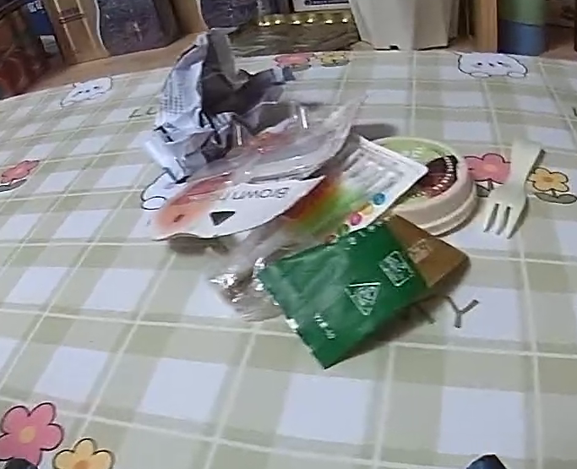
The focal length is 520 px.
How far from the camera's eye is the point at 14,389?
9.35 inches

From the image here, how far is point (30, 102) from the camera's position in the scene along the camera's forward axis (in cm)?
62.5

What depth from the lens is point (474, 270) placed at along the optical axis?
0.258 metres

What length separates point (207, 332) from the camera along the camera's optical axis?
25.1 centimetres

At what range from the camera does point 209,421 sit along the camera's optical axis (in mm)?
209

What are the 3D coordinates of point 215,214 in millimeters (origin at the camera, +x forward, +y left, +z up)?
(284, 40, 11)

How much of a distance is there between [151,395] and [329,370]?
8.2 centimetres

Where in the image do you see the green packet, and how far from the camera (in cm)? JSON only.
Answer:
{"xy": [349, 294], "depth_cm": 22.4}

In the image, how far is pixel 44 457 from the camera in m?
0.202

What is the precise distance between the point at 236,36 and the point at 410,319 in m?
0.637

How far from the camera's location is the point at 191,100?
1.225 feet

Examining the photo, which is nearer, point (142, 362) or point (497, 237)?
point (142, 362)

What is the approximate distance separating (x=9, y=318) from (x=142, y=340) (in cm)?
10.1

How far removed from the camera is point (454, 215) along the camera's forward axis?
27.9cm

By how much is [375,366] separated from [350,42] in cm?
53.8

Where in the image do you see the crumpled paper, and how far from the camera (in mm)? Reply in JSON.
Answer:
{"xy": [209, 104], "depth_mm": 379}

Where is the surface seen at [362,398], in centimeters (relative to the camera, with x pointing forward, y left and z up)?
(20.8, -3.2, -6.7)

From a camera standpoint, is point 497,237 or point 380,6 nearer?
point 497,237

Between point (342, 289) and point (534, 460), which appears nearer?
point (534, 460)
